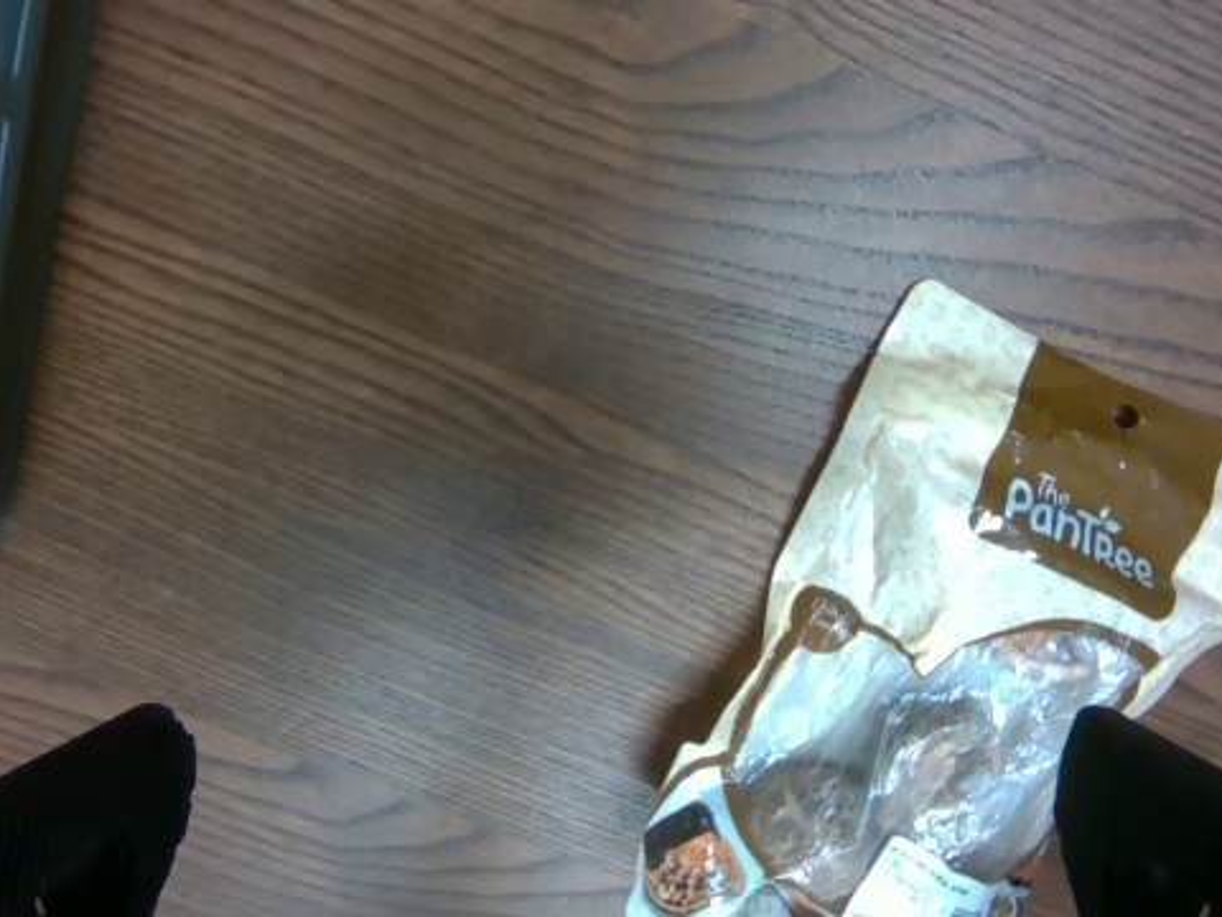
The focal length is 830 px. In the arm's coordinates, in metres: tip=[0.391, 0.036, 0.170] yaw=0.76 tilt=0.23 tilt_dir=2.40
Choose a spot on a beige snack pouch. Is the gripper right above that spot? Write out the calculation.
Beige snack pouch: pixel (1052, 536)
Spot straight below the gripper: (619, 445)
Gap right in the image ≈ 0.129 m
Gap up in the image ≈ -0.020 m
Image right, in the arm's axes = (cos(yaw), sin(yaw)) = (cos(0.76), sin(0.76)) = (0.725, 0.689)
Image up, in the arm's axes = (-sin(yaw), cos(yaw)) = (-0.689, 0.725)
Move = gap right × image right + gap up × image up = 0.129 × (0.725, 0.689) + (-0.020) × (-0.689, 0.725) = (0.107, 0.074) m
Goal = tip + move = (0.391, 0.036) + (0.107, 0.074) = (0.498, 0.110) m
Distance to move = √(0.107² + 0.074²) = 0.130 m
Lined up (within 0.02 m)? 0.130 ≥ 0.02, so no
